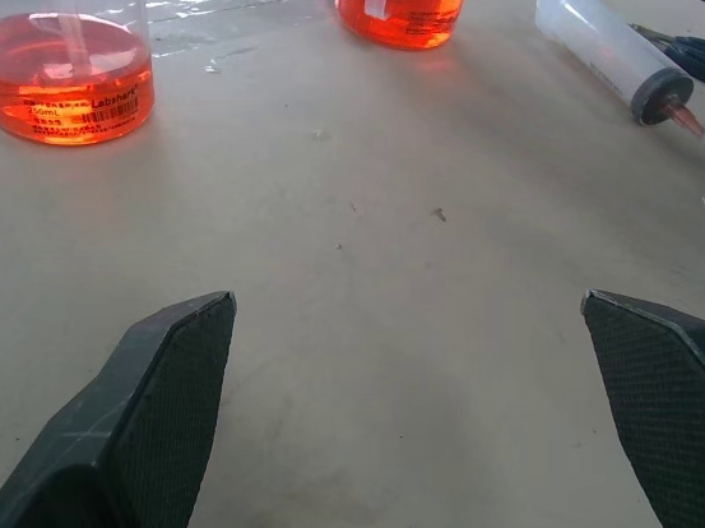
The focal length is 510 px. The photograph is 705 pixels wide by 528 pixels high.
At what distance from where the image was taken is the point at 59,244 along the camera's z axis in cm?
16.3

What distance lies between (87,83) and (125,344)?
15.6 cm

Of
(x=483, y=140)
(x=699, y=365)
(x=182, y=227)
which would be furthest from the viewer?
(x=483, y=140)

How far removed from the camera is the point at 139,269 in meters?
0.160

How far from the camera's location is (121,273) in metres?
0.157

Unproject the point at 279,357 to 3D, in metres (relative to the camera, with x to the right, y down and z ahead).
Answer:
(-0.020, 0.027, 0.144)

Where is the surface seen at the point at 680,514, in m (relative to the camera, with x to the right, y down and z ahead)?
(0.046, 0.035, 0.068)

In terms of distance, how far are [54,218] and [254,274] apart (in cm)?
7.0

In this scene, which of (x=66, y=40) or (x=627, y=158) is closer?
(x=66, y=40)

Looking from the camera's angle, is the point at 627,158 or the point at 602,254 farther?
the point at 627,158

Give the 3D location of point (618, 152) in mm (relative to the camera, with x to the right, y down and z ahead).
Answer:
(137, -57, 258)

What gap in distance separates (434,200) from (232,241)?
83mm

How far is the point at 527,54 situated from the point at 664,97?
8.7cm

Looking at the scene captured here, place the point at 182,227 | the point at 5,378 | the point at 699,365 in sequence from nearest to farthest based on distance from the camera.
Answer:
the point at 699,365, the point at 5,378, the point at 182,227

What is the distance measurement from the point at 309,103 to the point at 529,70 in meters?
0.149

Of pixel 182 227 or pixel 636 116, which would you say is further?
pixel 636 116

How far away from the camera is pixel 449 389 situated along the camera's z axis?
0.144 metres

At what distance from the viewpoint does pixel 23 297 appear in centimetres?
14.6

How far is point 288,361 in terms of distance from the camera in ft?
0.472

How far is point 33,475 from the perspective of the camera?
5.5 cm

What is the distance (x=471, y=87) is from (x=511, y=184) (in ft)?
0.288

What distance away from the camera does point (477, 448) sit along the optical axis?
5.24 inches

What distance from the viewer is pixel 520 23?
357 mm
